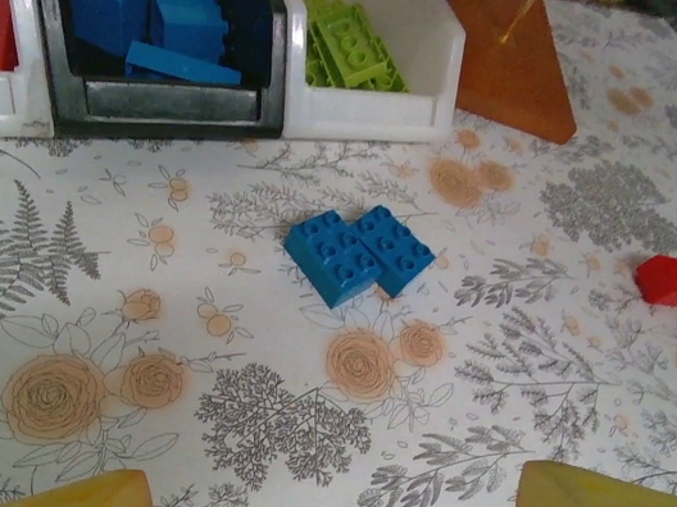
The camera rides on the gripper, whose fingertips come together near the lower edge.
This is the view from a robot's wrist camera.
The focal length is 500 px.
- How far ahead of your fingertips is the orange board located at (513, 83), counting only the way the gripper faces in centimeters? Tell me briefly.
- Approx. 39.9 centimeters.
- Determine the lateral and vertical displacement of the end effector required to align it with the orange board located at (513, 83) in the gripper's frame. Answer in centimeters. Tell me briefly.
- Go 15.9 centimeters right and 5.9 centimeters up.
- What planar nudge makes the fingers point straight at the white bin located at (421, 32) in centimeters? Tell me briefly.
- Move the gripper 6.3 centimeters right and 9.4 centimeters up.
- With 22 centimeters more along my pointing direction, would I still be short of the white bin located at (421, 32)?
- Yep
